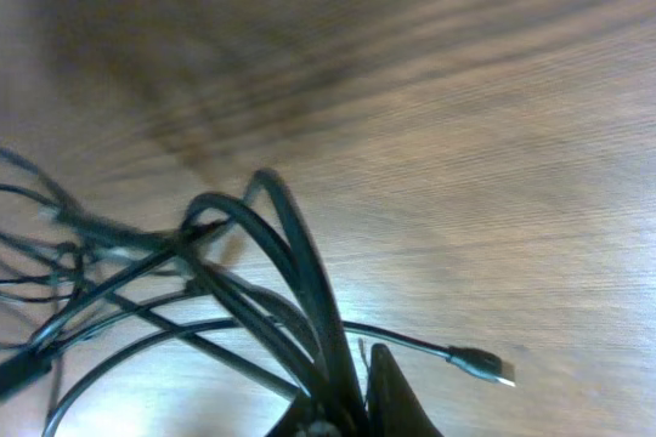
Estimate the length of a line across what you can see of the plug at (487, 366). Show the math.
True span ~ 3.1 cm
Edge pixels: (450, 354), (514, 375)
Span in pixels = sqrt((514 - 450)**2 + (375 - 354)**2) = 67 px
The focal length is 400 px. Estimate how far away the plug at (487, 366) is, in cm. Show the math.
Depth = focal length * true span / span in pixels = 400 * 3.1 / 67 = 18.5 cm
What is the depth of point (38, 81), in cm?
25.3
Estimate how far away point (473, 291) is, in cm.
18.4
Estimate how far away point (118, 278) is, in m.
0.284
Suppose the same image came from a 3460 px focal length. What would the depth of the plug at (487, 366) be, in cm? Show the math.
Depth = focal length * true span / span in pixels = 3460 * 3.1 / 67 = 160.1 cm
